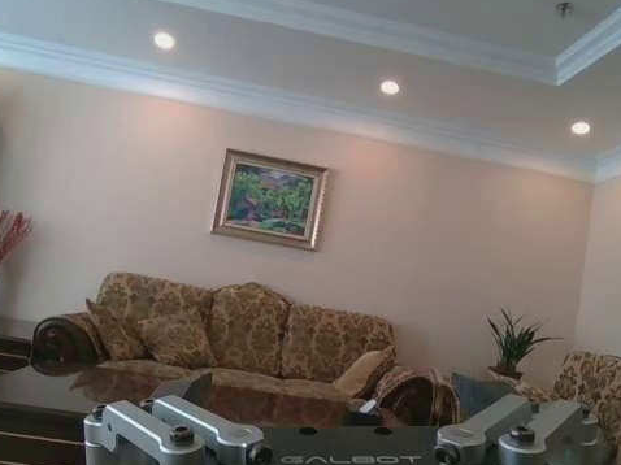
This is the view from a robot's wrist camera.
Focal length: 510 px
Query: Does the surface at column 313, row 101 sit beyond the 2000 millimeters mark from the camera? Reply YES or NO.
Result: YES
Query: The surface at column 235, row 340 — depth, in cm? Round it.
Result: Around 347 centimeters.
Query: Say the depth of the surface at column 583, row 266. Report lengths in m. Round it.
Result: Roughly 4.19 meters.
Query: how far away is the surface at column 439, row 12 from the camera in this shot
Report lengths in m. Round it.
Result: 2.89 meters or so.
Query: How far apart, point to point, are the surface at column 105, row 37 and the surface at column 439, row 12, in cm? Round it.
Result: It comes to 227 centimeters.
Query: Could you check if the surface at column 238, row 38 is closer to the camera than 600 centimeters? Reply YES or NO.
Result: YES
